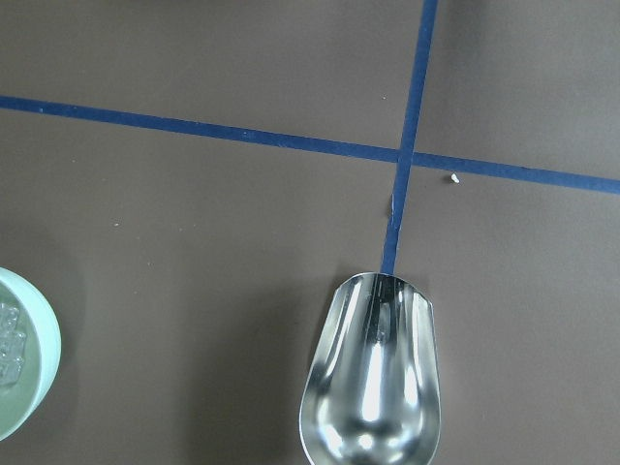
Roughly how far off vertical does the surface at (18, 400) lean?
approximately 54 deg
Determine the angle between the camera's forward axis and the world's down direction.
approximately 5 deg
